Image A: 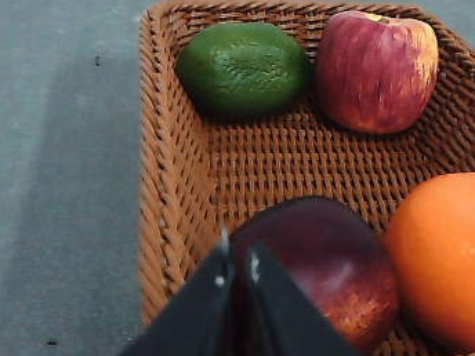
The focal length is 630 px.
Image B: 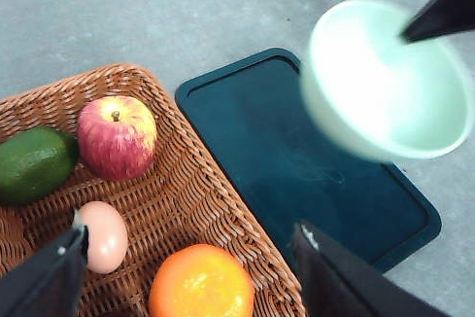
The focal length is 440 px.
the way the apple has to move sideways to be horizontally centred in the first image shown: left.
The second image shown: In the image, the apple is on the left.
